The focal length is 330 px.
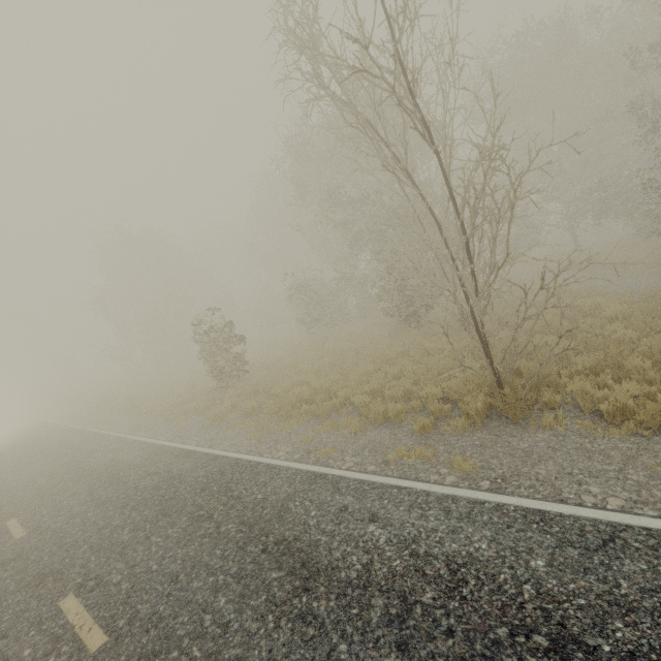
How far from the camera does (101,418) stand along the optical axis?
17719 mm

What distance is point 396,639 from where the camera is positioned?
3.00m

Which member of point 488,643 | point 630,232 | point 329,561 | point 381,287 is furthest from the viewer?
point 630,232

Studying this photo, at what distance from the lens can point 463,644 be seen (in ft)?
9.25

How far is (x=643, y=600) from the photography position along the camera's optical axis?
9.14ft

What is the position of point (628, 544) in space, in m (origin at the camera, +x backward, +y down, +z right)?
(-3.30, 2.14, 2.97)

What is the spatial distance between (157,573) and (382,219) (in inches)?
668

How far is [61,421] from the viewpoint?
19.9 m

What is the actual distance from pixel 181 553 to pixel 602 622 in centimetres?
512

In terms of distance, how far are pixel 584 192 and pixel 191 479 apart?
1038 inches

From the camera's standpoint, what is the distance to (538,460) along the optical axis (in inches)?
200

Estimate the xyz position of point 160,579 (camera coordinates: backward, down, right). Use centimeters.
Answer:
(-457, 345, -235)

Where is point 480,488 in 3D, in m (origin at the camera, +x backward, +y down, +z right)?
(-4.82, 2.30, 2.19)

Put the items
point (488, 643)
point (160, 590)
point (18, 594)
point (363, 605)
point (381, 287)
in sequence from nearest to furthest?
1. point (488, 643)
2. point (363, 605)
3. point (160, 590)
4. point (18, 594)
5. point (381, 287)

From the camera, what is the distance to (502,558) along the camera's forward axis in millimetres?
3508

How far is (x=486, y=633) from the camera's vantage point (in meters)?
2.86

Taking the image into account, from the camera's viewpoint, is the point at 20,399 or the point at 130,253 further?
the point at 20,399

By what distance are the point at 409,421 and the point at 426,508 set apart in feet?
9.80

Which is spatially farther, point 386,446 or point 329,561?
point 386,446

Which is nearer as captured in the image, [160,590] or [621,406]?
[160,590]

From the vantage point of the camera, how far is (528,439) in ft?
18.5
